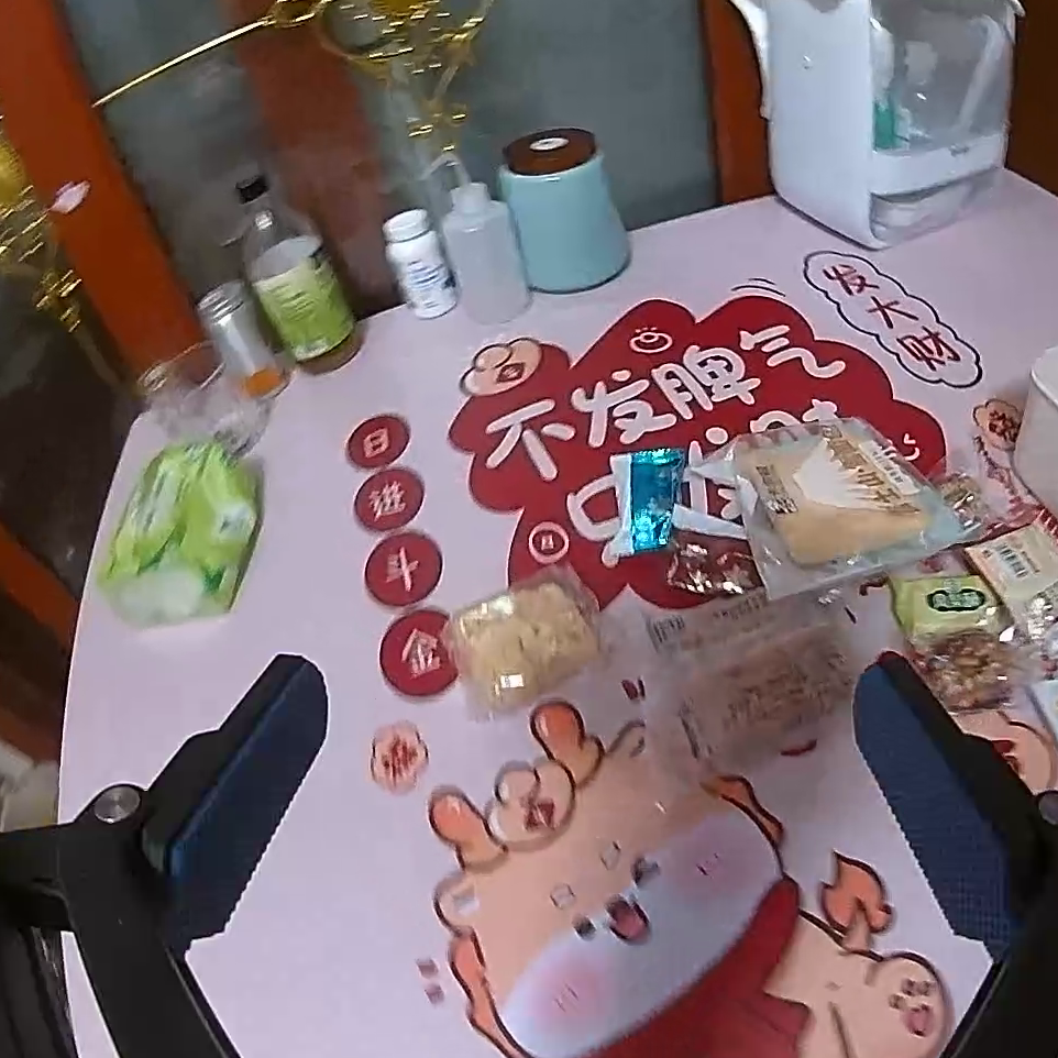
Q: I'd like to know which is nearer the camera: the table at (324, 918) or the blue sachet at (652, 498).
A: table
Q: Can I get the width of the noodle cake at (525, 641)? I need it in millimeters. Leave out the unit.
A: 83
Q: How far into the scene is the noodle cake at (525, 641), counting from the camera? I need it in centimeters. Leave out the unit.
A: 35.7
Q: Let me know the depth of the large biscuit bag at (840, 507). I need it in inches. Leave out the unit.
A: 14.1
